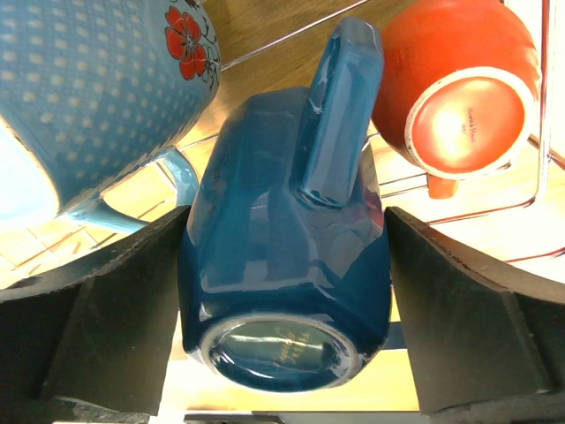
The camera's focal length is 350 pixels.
Which of the spot at (469,268) or the spot at (531,317) is the shorter distance from the camera?
spot at (531,317)
the spot at (367,379) vs the spot at (336,300), which is further away
spot at (367,379)
I need to know if the spot at (419,82) is closer than 7 cm to the camera. True or false?
False
Depth of the spot at (206,282) from the viewer (centimeters)? Number only.
9.3
For this image, determine the depth of the spot at (398,76). Give it in centimeters. Number only.
10.4
Straight-line distance, the spot at (419,82) to the spot at (469,268) (centimeters)? Number only.
5.3
